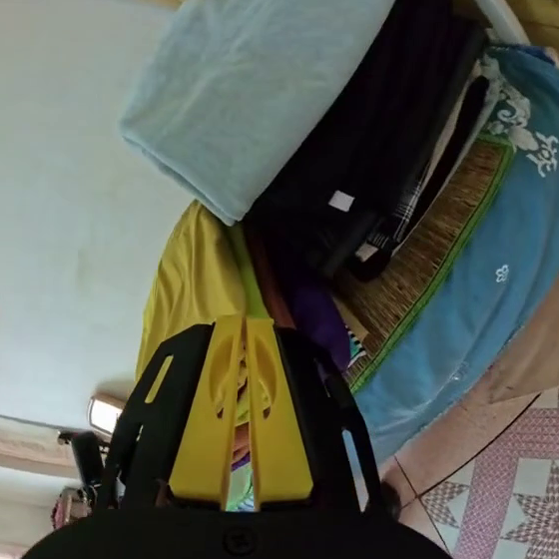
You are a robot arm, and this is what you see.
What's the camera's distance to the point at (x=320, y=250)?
Around 30.6 centimeters.

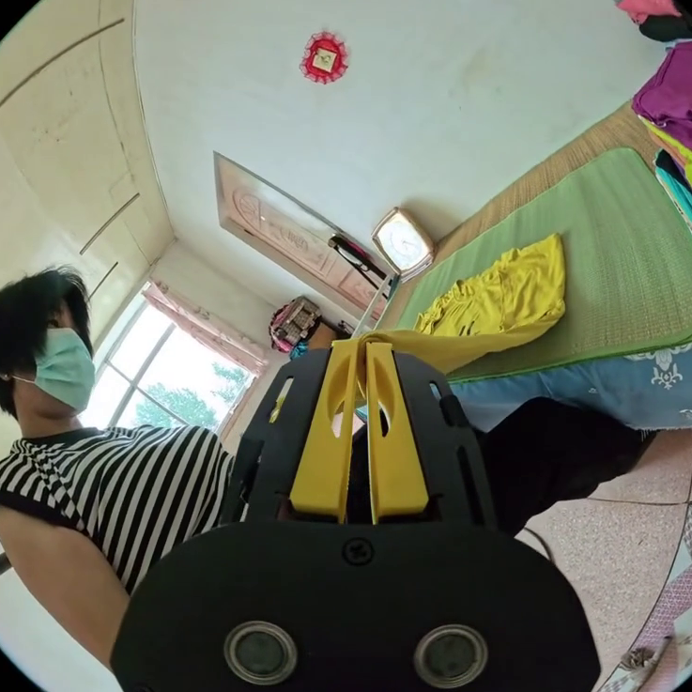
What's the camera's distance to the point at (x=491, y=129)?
Around 76.3 centimeters.

